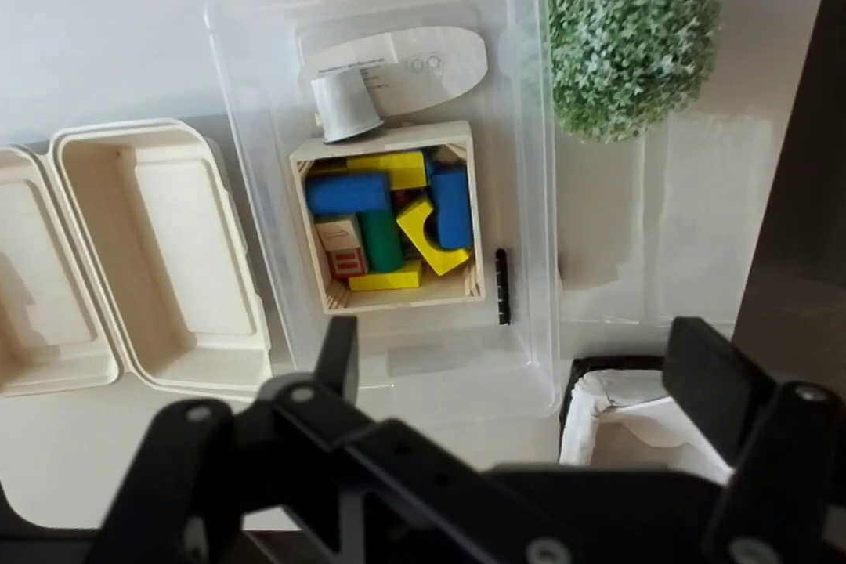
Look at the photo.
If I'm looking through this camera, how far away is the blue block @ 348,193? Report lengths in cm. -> 43.2 cm
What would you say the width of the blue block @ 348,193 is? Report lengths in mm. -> 29 mm
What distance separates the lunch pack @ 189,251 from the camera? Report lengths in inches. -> 20.0 in
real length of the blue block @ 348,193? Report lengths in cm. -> 6.2 cm
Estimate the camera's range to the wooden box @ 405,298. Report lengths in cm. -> 47.7 cm
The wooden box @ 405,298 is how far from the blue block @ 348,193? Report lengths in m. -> 0.101 m
